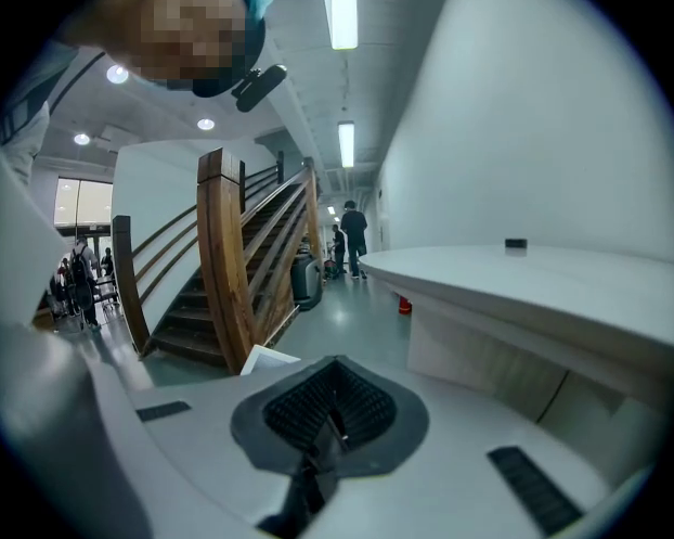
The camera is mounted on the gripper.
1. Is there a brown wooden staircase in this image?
yes
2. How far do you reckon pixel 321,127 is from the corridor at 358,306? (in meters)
2.52
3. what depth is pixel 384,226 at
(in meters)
2.81
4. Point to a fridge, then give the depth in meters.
can't see any fridge
